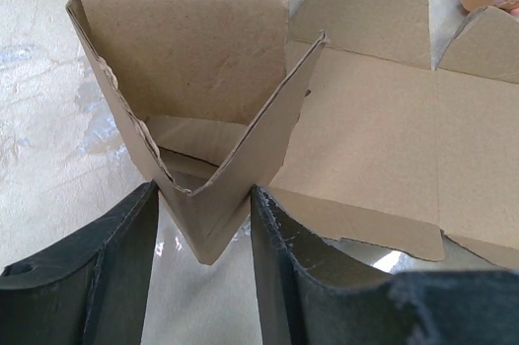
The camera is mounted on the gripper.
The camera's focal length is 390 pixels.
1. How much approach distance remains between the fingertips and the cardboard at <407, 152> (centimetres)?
Approximately 4.9cm.
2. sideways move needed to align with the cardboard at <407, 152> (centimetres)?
10.8cm right.
